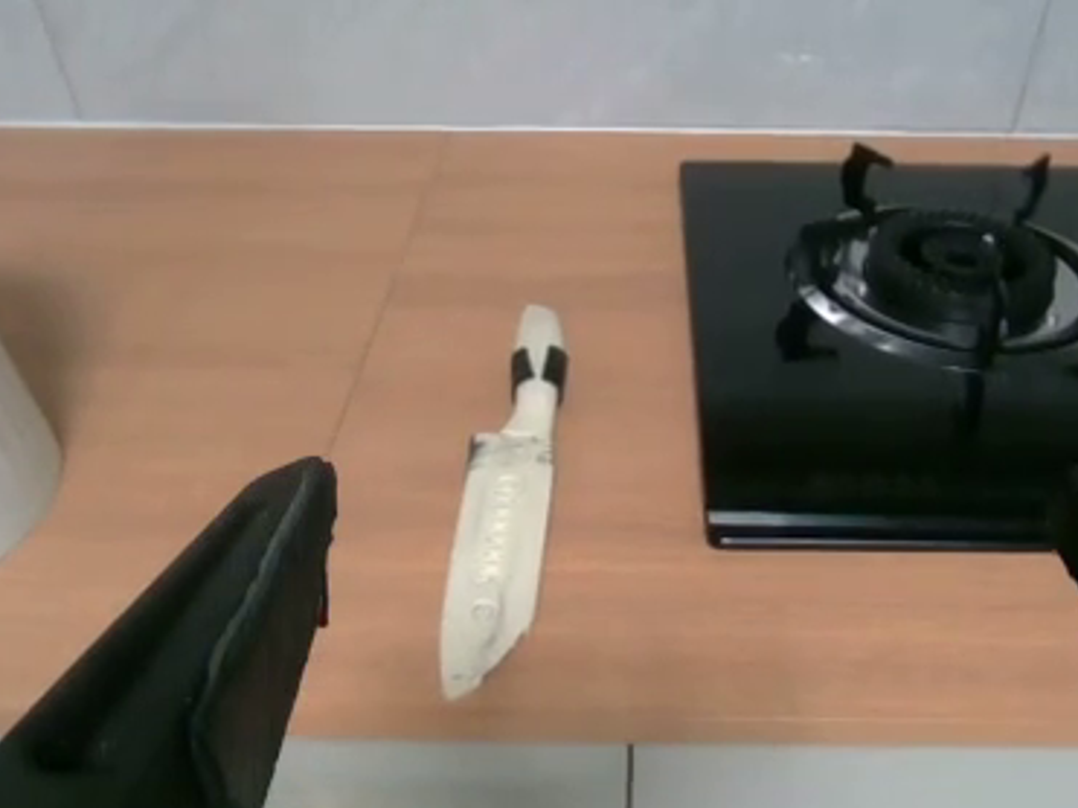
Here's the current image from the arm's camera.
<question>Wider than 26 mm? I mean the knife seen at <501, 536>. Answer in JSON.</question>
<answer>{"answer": true}</answer>
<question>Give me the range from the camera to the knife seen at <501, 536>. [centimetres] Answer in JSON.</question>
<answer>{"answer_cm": 41.0}</answer>
